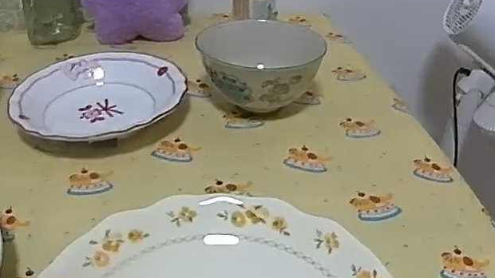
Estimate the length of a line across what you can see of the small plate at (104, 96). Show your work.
Actual size ≈ 17.6 cm
Opposite edges: (9, 117), (185, 77)
Size in pixels = √((185 − 9)² + (117 − 77)²) = 180 px
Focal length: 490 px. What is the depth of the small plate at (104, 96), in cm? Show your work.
Depth = focal length × actual size ÷ size in pixels = 490 × 17.6 ÷ 180 = 47.9 cm
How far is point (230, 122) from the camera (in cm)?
47.7
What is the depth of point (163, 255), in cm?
31.6
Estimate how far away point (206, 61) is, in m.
0.447
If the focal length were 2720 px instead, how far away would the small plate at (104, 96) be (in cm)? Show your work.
Depth = focal length × actual size ÷ size in pixels = 2720 × 17.6 ÷ 180 = 266.0 cm
